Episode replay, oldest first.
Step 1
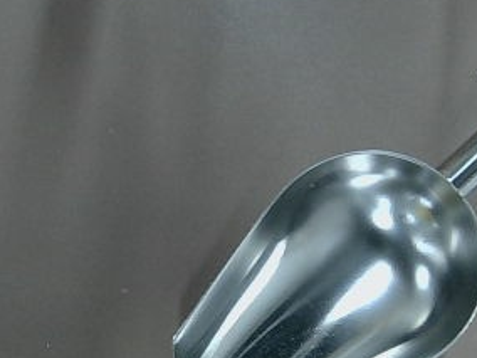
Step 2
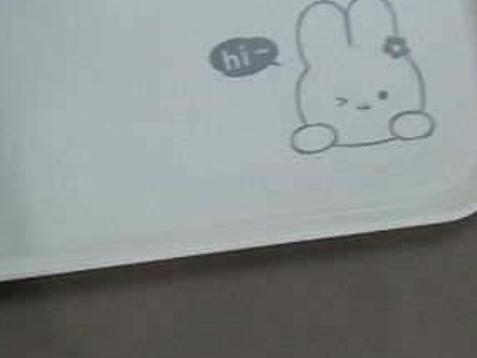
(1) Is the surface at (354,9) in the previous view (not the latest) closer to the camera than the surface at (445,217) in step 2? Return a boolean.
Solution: false
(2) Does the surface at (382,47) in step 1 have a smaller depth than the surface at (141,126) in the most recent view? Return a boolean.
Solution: false
